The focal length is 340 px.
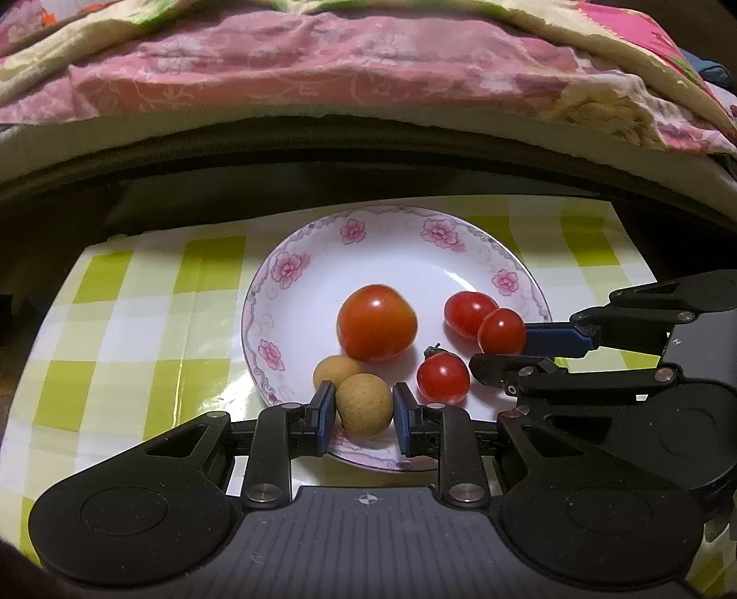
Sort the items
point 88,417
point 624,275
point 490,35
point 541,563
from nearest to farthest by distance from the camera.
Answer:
point 541,563 → point 88,417 → point 490,35 → point 624,275

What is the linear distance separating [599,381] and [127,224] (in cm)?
37.0

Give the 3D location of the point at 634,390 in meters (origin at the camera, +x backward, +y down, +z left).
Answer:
(-0.086, 0.026, -0.087)

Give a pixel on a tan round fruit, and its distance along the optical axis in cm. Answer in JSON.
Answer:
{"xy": [364, 404], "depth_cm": 13.7}

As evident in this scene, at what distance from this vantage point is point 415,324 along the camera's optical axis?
183mm

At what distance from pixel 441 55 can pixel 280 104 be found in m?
0.116

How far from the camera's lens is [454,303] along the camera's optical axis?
0.649 feet

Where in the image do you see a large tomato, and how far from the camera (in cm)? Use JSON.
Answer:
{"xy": [377, 321], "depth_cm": 17.2}

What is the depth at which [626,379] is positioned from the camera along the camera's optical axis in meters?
0.090

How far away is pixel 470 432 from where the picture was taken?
0.086 meters

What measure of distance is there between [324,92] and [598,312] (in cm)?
20.2

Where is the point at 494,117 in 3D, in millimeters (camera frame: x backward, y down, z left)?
(-219, -147, -96)

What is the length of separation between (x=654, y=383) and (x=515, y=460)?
6.0 cm

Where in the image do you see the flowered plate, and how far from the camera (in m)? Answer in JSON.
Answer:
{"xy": [295, 272], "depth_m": 0.219}

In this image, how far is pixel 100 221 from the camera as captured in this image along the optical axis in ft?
0.846

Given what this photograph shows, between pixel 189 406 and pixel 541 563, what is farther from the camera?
pixel 189 406

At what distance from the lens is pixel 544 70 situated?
188mm

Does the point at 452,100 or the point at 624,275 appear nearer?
the point at 452,100

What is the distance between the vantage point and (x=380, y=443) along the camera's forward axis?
151 mm

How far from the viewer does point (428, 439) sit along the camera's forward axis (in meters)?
0.099
